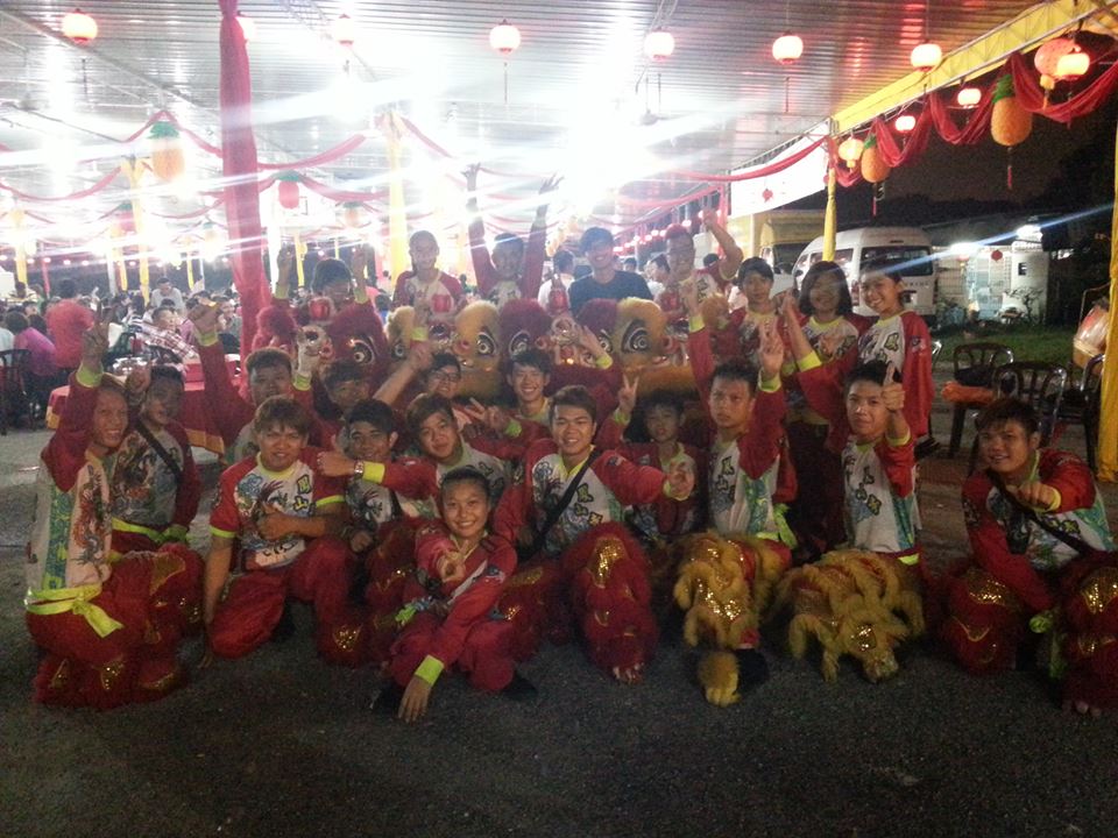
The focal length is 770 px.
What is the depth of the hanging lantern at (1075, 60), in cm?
629.7
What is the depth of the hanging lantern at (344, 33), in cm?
742.6
